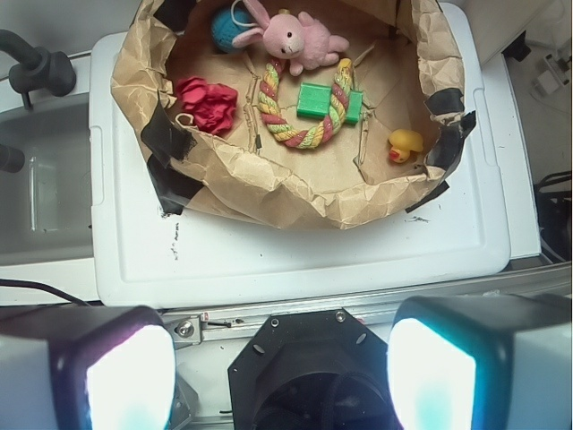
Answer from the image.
Question: What's the depth to the point at column 261, row 304? Give it in metres.
Answer: 0.281 m

Question: Checking: how far is the point at column 185, row 227 from my camera right now? Give it in metres.
Answer: 0.288 m

Question: How far is the point at column 27, row 86 from where the picture was taken? Give it in metres.
Answer: 0.285 m

Question: Distance of the point at column 513, row 91 from the lens? Give it in metres.
Answer: 0.288 m

Question: What's the depth of the point at column 14, row 119 in this frame? Give it in metres.
Answer: 0.309 m

Question: What depth would a depth sensor at the camera report for the point at column 252, row 313? Give it in metres.
Answer: 0.279 m

Question: What depth would a depth sensor at the camera report for the point at column 202, row 227? Give it in metres.
Answer: 0.287 m

